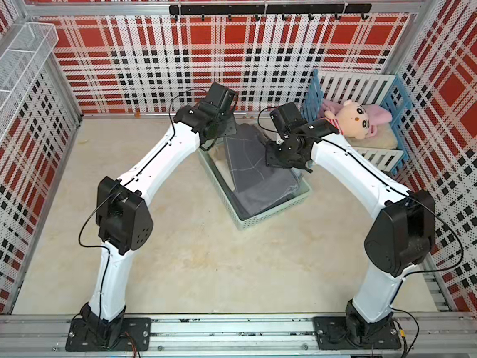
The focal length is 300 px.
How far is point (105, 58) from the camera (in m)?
1.079
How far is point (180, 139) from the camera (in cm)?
62.0
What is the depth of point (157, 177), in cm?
55.6
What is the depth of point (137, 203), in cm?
50.6
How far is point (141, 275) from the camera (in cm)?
84.0
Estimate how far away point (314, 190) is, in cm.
91.3
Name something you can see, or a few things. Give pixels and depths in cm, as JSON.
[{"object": "cream fluffy crib mattress", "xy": [385, 135], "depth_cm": 105.2}]
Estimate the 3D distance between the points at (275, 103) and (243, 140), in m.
0.397
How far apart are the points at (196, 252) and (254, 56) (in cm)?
69.1
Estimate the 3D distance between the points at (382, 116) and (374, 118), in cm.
2.9
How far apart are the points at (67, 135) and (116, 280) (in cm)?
79.9
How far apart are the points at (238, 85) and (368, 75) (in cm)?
46.6
